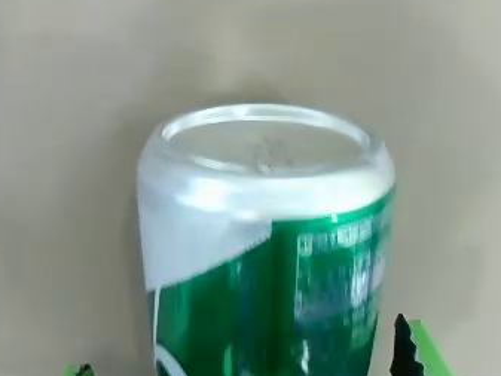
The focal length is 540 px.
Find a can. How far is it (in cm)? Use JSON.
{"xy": [266, 201], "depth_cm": 8.5}
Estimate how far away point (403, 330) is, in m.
0.140
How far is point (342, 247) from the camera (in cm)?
9.0
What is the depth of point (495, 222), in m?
0.150
